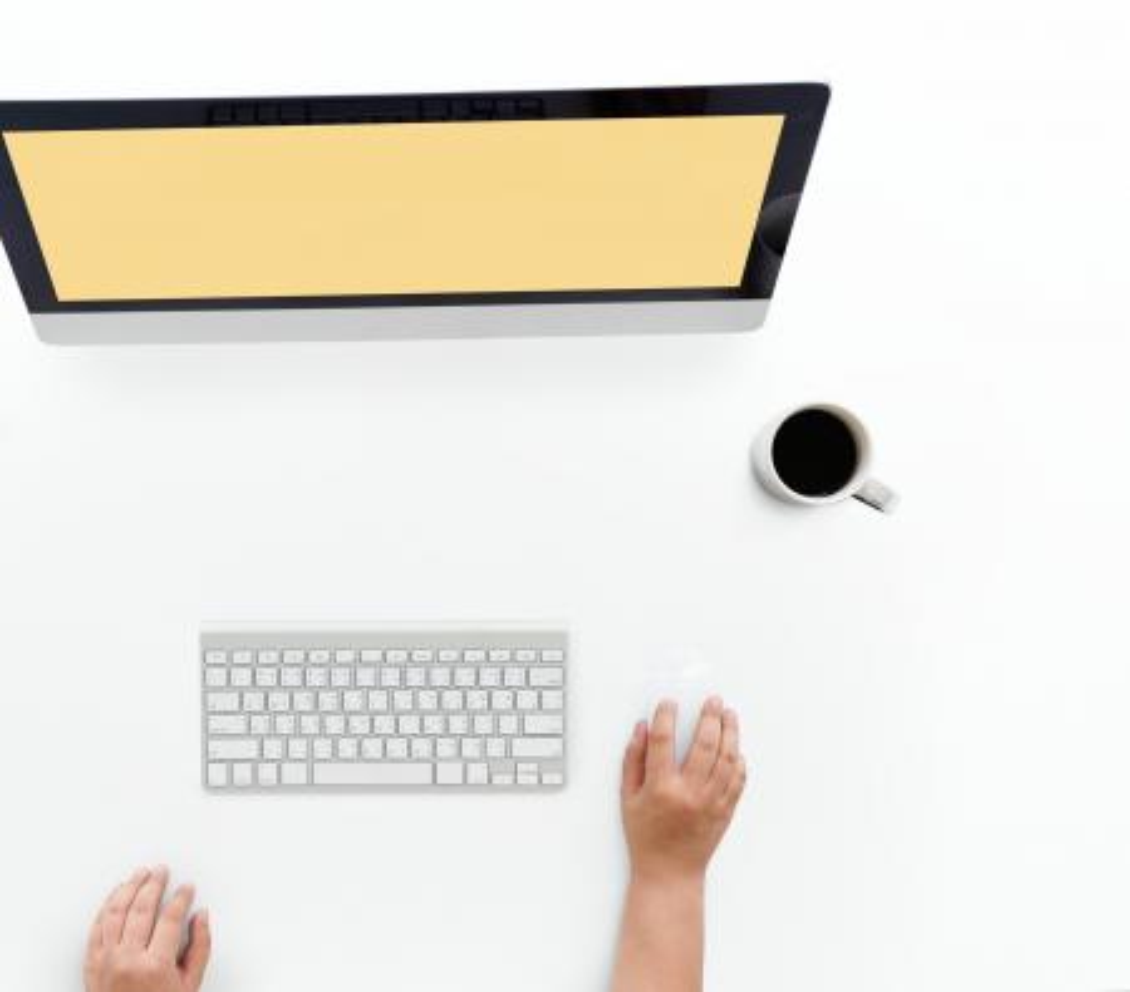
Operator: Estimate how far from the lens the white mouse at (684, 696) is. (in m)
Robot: 1.031 m
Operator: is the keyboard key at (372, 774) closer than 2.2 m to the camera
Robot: Yep
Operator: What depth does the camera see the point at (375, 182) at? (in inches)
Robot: 35.1 in
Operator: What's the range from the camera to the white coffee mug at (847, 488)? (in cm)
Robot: 97.5 cm
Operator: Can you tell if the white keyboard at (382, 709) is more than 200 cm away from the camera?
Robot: Nope
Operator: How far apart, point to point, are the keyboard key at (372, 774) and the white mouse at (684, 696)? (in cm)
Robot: 24.4 cm
